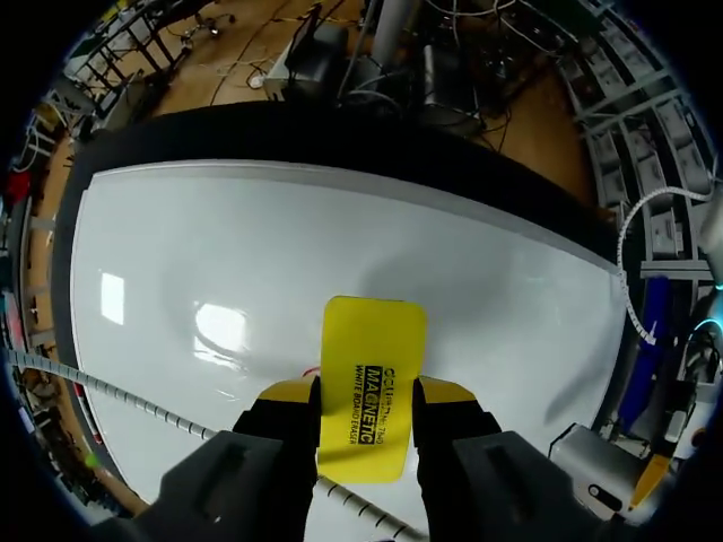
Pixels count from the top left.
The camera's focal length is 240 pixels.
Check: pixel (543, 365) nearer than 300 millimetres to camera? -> Yes
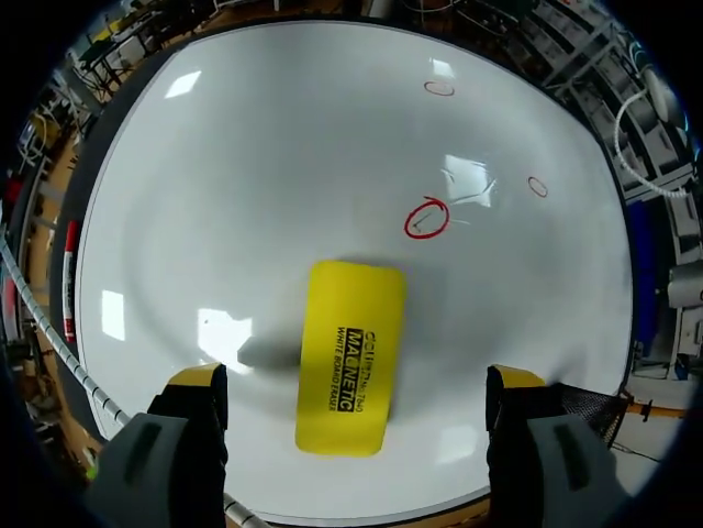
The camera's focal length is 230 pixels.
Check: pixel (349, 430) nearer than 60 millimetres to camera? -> No
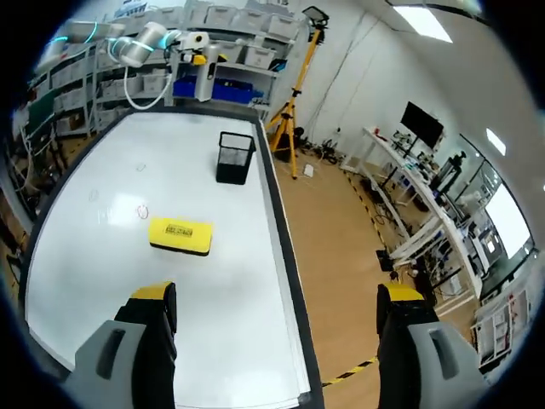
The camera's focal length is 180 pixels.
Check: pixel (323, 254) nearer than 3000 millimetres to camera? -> Yes
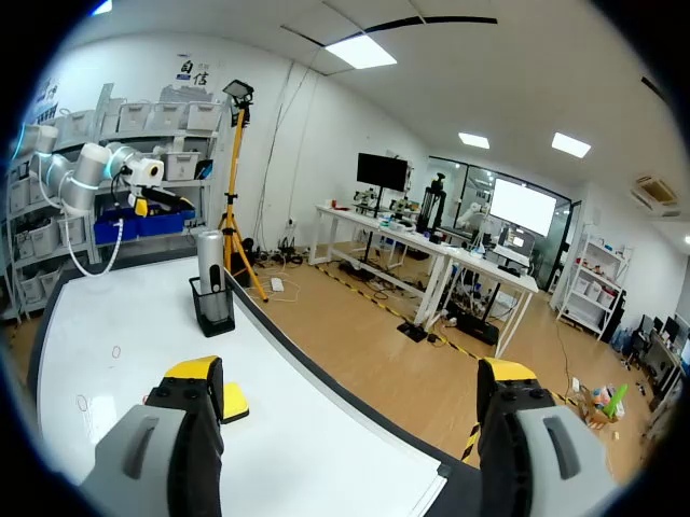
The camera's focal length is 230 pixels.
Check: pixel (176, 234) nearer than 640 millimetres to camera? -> No
